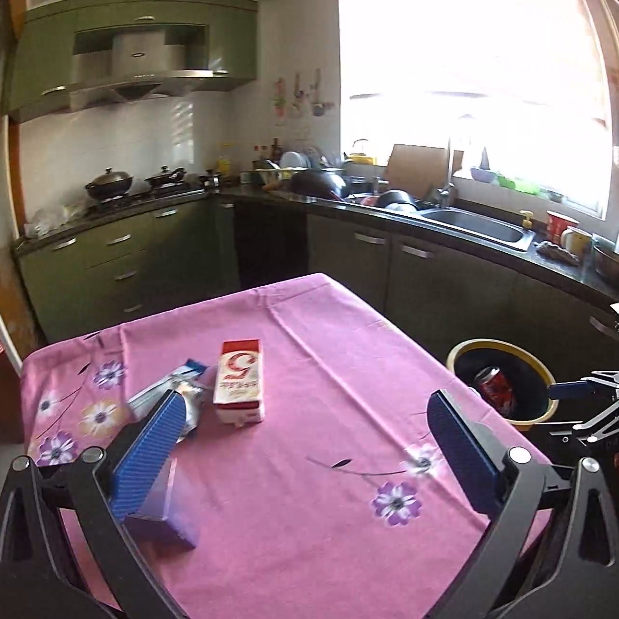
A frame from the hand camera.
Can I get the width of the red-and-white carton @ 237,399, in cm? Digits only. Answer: 5.4
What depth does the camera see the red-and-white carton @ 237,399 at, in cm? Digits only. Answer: 29.9
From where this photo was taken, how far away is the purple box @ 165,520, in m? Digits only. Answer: 0.143
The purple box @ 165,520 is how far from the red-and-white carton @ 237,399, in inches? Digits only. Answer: 6.4
